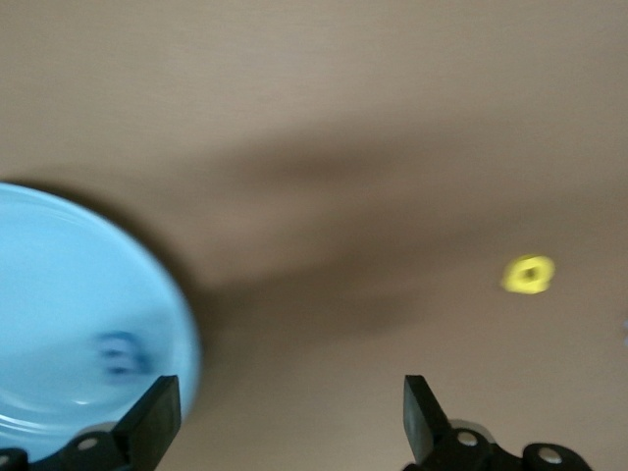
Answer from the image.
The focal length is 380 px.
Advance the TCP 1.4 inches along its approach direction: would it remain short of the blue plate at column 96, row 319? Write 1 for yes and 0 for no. 1
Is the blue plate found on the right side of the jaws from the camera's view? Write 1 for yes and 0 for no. 0
